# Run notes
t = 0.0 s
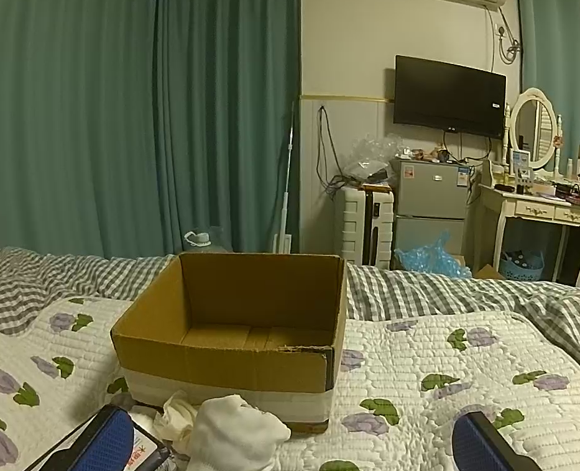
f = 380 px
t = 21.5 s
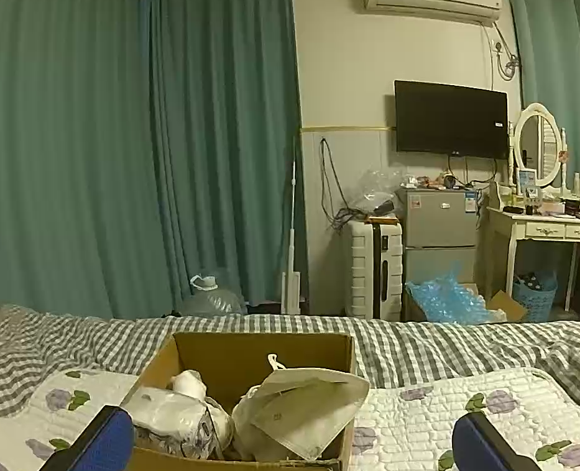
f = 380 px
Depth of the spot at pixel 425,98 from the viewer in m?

The camera is 2.07 m from the spot at pixel 425,98.

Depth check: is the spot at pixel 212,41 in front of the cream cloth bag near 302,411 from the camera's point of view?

no

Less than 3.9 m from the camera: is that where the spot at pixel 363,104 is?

yes

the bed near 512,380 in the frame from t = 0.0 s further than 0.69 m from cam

no

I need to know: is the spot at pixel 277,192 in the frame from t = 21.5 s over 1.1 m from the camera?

yes

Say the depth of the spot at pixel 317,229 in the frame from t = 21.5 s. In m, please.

2.33 m.

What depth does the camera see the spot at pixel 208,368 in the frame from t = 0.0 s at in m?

Its depth is about 0.32 m.

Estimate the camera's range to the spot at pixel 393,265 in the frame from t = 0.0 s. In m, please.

Depth: 2.00 m.

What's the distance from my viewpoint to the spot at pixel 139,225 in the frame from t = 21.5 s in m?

I'd say 2.08 m.

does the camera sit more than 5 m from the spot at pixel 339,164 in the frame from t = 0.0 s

no

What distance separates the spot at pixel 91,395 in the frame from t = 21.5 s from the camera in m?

The camera is 0.47 m from the spot at pixel 91,395 in the frame from t = 21.5 s.

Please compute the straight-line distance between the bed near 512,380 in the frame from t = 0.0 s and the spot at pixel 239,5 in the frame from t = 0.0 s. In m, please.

About 2.50 m, straight-line.

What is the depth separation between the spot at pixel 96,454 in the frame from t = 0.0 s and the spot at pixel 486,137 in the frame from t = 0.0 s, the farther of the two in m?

Roughly 2.09 m farther from the camera.

